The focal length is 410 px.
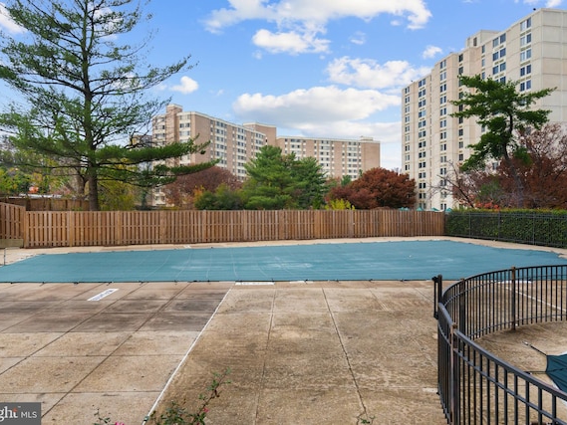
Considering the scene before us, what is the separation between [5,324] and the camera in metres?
6.98

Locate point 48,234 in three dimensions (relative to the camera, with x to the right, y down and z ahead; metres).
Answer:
(-12.15, 1.14, 21.18)

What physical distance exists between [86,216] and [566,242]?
23.9m

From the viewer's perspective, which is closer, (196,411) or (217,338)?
(196,411)

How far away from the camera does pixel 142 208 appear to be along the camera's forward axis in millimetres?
33941

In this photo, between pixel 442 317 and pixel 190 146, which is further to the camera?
pixel 190 146

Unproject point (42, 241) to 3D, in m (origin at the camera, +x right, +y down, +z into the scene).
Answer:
(-12.39, 1.49, 21.06)

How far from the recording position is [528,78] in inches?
2076

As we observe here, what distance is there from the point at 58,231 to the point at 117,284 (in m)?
12.9

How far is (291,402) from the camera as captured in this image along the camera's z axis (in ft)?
13.2

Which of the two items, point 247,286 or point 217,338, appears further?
point 247,286

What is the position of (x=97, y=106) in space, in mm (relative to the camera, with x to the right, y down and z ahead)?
(-9703, -5552, 21294)

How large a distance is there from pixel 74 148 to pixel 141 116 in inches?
154

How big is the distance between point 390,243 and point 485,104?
1173 cm

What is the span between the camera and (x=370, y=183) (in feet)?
181

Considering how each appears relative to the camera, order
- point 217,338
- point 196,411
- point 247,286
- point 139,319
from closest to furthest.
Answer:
point 196,411
point 217,338
point 139,319
point 247,286

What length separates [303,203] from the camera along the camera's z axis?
46060mm

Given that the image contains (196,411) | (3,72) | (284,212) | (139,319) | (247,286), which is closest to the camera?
(196,411)

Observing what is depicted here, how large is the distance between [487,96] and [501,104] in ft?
3.27

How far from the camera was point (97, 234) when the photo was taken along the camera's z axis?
72.1 ft

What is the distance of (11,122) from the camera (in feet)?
66.3

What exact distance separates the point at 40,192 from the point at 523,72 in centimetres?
6058

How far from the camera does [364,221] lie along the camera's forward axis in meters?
26.7
